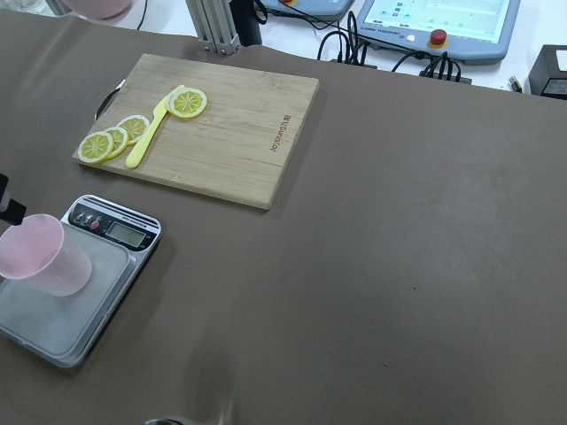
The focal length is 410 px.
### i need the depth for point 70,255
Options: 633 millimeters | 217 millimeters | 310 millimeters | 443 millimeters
443 millimeters

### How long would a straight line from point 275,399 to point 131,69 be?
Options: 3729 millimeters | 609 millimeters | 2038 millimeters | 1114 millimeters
609 millimeters

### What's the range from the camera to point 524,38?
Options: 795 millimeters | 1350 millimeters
795 millimeters

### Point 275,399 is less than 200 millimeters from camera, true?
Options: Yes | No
No

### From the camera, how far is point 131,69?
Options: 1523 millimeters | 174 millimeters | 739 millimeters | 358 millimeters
739 millimeters

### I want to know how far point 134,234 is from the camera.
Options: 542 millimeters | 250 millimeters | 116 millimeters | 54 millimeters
542 millimeters

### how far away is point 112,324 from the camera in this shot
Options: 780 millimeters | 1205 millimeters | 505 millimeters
505 millimeters

